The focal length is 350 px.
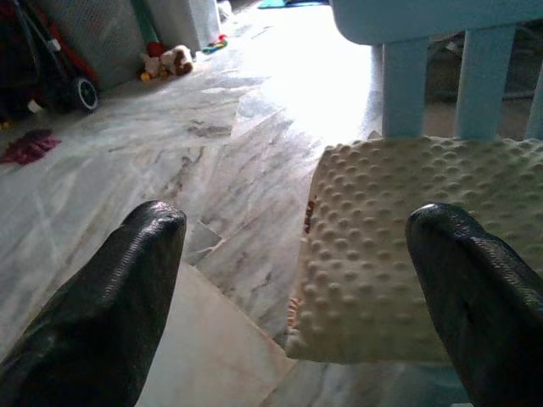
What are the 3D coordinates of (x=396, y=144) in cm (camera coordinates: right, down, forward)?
(14.3, -7.0, 40.8)

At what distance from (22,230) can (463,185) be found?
41.58 inches

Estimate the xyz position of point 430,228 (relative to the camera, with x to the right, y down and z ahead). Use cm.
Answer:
(3.9, 0.6, 8.6)

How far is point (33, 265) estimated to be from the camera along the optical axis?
84.3 centimetres

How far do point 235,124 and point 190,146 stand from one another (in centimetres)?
16.6

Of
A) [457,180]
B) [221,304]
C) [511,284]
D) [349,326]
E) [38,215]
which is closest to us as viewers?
[511,284]

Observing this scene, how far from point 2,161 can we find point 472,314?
150.3 centimetres

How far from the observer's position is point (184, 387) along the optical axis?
0.592 meters

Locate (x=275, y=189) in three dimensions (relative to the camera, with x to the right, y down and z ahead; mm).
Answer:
(-1, -36, 900)

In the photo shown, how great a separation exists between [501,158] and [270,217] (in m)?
0.542

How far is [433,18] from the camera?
0.350 metres

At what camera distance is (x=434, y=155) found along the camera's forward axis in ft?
1.275

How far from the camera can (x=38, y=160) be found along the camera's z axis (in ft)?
3.818

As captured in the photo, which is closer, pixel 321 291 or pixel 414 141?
pixel 321 291

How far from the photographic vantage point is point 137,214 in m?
0.088

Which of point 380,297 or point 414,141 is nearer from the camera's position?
point 380,297

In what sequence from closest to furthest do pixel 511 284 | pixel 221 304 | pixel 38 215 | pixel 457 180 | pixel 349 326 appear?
1. pixel 511 284
2. pixel 349 326
3. pixel 457 180
4. pixel 221 304
5. pixel 38 215

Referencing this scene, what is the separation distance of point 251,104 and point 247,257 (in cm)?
63.9

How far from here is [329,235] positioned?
353 millimetres

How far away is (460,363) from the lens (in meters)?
0.077

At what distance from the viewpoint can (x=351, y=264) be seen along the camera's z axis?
316 millimetres

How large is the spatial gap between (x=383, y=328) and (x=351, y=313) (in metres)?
0.027

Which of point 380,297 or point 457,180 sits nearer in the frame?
point 380,297
